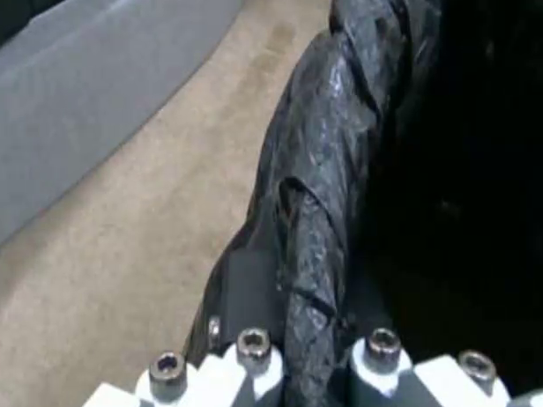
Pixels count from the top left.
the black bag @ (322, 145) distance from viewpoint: 13 cm
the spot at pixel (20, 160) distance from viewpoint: 53 cm
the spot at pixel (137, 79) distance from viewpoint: 66 cm
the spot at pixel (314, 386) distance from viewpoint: 9 cm
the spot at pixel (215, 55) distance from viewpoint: 85 cm
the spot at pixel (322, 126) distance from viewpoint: 13 cm
